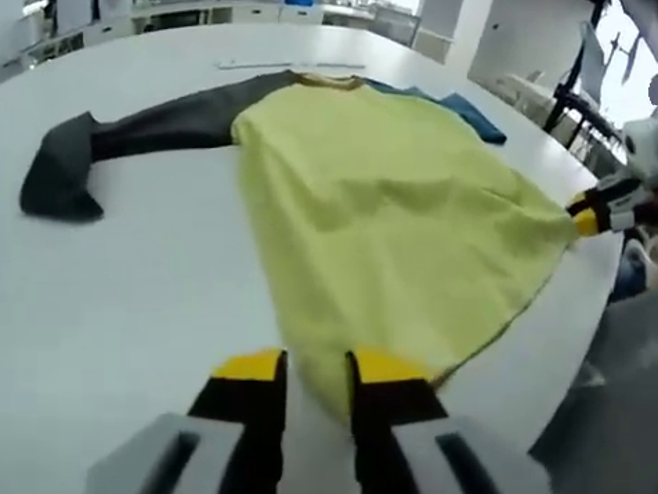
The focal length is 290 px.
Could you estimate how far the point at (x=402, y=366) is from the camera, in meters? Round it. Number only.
0.10

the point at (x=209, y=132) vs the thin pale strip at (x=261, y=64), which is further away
thin pale strip at (x=261, y=64)

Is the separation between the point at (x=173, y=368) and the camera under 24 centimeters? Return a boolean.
True

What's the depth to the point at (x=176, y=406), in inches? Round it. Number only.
4

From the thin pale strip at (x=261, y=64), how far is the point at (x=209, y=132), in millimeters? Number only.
274

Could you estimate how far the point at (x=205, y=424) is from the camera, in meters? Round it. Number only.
0.06

